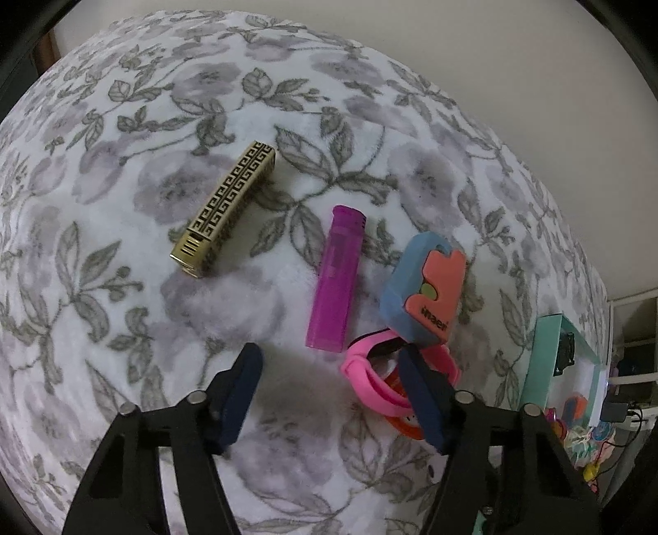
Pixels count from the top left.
Point 421,340 is how far from the camera? Say it as you would aloud. Eleven centimetres.
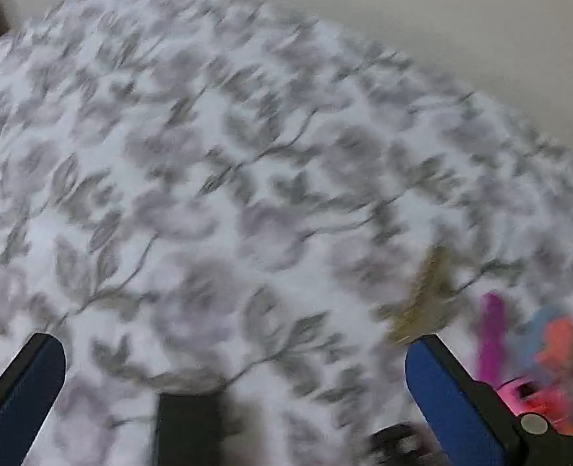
Point 160,396 is how far from the camera? Say it as you would aloud. Twenty-one centimetres.
